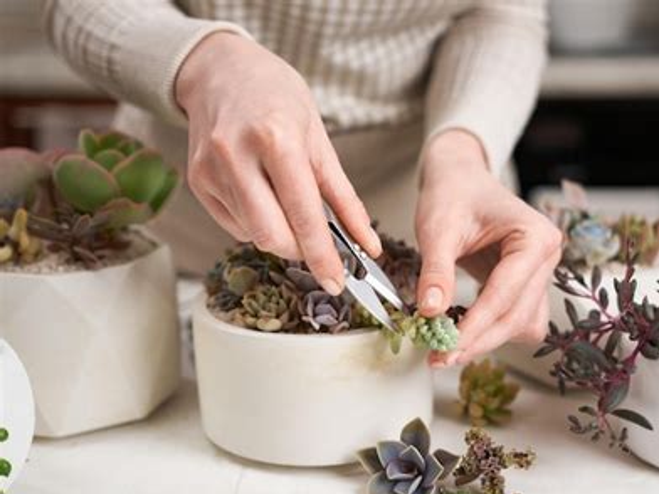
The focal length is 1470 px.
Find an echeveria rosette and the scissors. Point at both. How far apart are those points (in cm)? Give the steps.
Echeveria rosette: at (407, 467), depth: about 88.7 cm
Scissors: at (363, 274), depth: about 88.9 cm
Gap in the image plane: about 12.0 cm
Depth gap = 88.9 - 88.7 = 0.2 cm
Straight-line distance = sqrt(gap in the image plane^2 + depth gap^2) = sqrt(12.0^2 + 0.2^2) = 12.0 cm
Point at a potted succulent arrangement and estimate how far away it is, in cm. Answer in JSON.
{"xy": [308, 358], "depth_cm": 88.9}
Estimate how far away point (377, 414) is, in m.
0.917
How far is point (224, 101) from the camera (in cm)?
87.8
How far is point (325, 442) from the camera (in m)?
0.910
